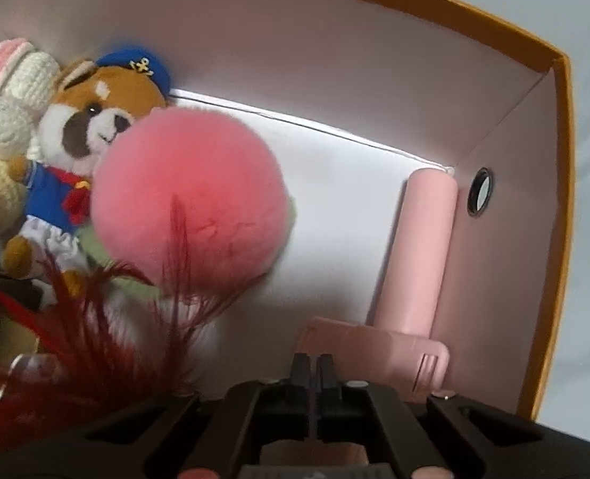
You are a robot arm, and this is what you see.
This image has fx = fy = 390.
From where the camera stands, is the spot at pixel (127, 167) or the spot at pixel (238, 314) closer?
The spot at pixel (127, 167).

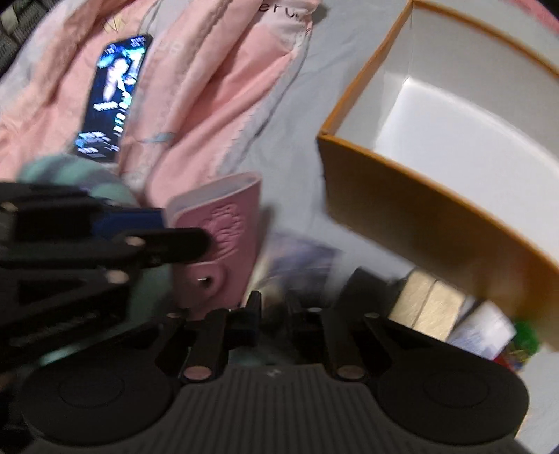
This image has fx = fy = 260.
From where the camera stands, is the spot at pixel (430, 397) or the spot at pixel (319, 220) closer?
The spot at pixel (430, 397).

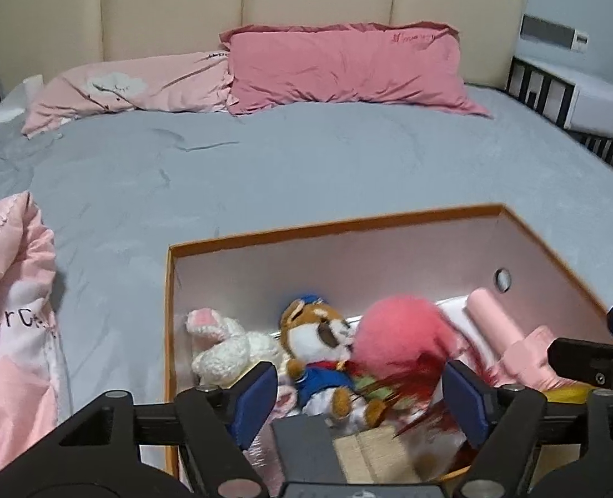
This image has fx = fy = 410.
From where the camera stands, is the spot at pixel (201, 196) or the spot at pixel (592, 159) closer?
The spot at pixel (201, 196).

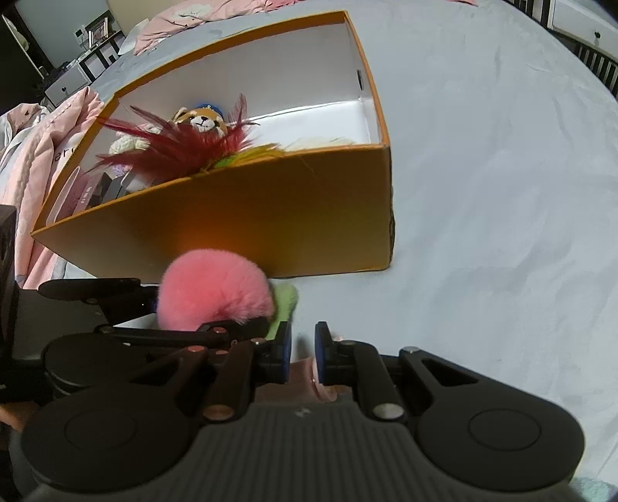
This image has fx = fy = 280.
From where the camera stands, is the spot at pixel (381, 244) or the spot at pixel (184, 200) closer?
The spot at pixel (184, 200).

